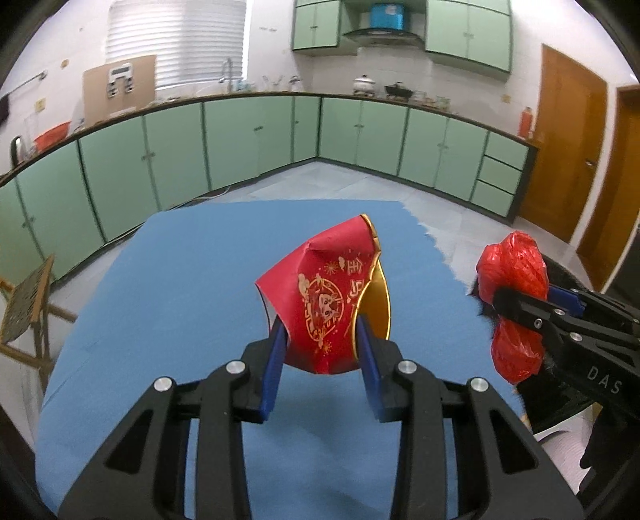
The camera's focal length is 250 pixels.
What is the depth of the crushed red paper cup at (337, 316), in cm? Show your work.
Actual size ≈ 7.3 cm
Edge pixels: (309, 239), (357, 368)
Size in pixels = sqrt((357 - 309)^2 + (368 - 239)^2) = 138 px
Distance = focal length * actual size / size in pixels = 250 * 7.3 / 138 = 13.2 cm
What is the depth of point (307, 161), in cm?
247.3
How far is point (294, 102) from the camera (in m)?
1.900
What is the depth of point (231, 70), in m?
1.595
